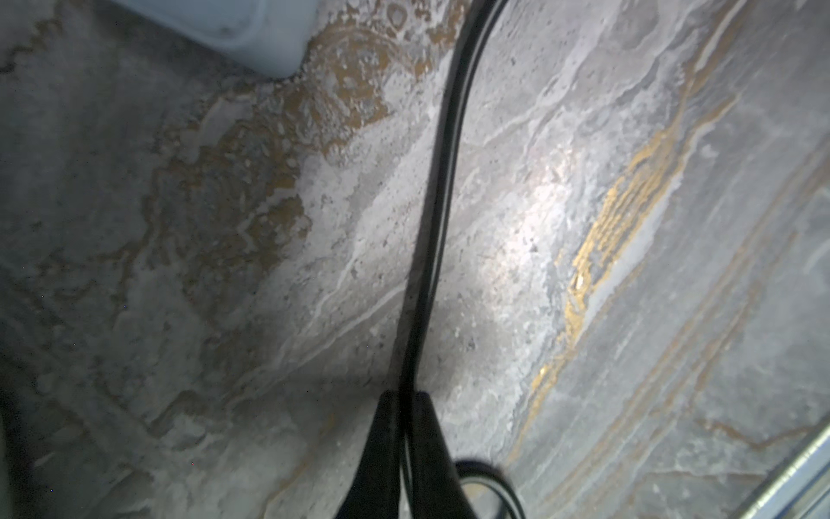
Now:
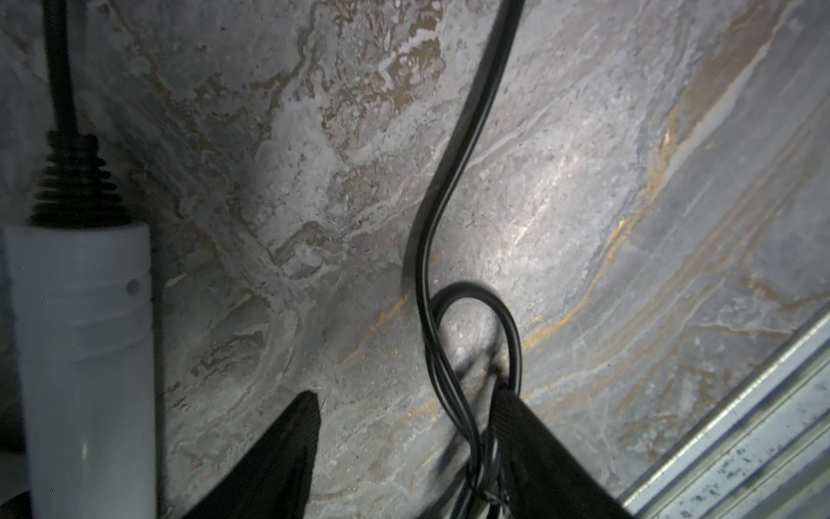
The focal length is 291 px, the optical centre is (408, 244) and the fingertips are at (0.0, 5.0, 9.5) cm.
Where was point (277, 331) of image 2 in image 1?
[167, 505]
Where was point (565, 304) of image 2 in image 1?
[493, 459]
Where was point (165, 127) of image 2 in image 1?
[10, 306]
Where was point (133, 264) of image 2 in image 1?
out of view
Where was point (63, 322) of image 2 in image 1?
out of view
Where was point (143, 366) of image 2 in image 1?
out of view
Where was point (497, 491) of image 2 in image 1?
out of view
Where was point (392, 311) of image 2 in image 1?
[295, 477]
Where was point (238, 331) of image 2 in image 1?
[122, 508]
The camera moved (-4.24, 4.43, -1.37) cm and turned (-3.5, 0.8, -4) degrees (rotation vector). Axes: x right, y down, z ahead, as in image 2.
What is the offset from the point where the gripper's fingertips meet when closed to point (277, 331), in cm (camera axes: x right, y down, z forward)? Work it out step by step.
Match in image 1: (167, 505)
Lens distortion: small
Corrected for the turn = (167, 505) rotated by (3.5, -0.8, 4) degrees = (156, 461)
Shift in y = 461 - 331 = 130 px
Pixels from centre = 461 - 244 = 217 px
Depth = (focal length * move down - pixels from centre * move ahead) / shift = (291 * 4.43 - 217 * (-1.37)) / 130 = (1289.13 - (-297.29)) / 130 = 1586.42 / 130 = 12.2 cm
Right of the camera ≈ -5.5 cm
Down from the camera ≈ 3.4 cm
Offset = (right, down, depth) - fingertips = (-5.5, 3.4, 12.2) - (0.0, 5.0, 9.5) = (-5.5, -1.6, 2.7) cm
Would the fingertips close on that exact spot? no
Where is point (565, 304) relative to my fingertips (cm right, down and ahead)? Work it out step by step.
Match in image 1: (493, 459)
Lens distortion: small
Corrected for the turn = (493, 459) rotated by (3.5, -0.8, 4) degrees = (471, 437)
Shift in y = 437 - 304 = 133 px
Pixels from centre = 437 - 244 = 193 px
Depth = (focal length * move down - pixels from centre * move ahead) / shift = (291 * 4.43 - 193 * (-1.37)) / 133 = (1289.13 - (-264.41)) / 133 = 1553.54 / 133 = 11.7 cm
Right of the camera = (x - centre x) * depth / focal length = (565 - 408) * 11.7 / 291 = 6.3 cm
Down from the camera = (y - centre y) * depth / focal length = (304 - 244) * 11.7 / 291 = 2.4 cm
Offset = (right, down, depth) - fingertips = (6.3, 2.4, 11.7) - (0.0, 5.0, 9.5) = (6.3, -2.6, 2.2) cm
Would the fingertips close on that exact spot? no
